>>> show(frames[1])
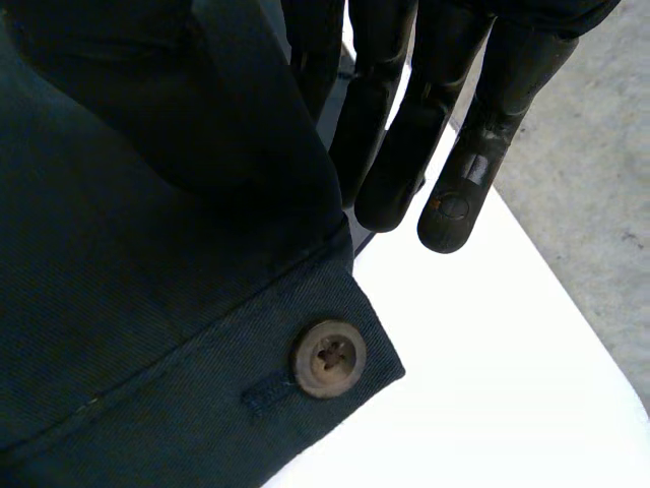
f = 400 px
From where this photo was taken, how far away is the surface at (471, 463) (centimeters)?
About 37.7 cm from the camera.
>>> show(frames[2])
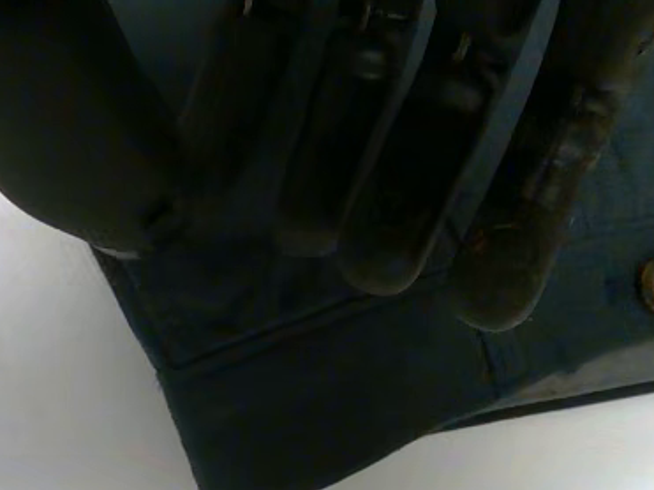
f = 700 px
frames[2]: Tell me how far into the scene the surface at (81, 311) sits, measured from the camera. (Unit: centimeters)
18.2 cm.
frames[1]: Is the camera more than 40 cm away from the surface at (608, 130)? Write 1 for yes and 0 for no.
1
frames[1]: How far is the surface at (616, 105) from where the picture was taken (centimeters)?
I'd say 50.9 cm.
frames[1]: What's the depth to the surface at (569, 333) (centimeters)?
It's about 54.1 cm away.
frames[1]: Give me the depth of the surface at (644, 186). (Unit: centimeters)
I'd estimate 51.4 cm.
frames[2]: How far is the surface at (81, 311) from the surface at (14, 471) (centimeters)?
Around 4.5 cm, point to point.
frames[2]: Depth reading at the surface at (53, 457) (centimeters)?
The depth is 17.4 cm.
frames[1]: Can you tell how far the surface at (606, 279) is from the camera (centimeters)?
The depth is 56.5 cm.
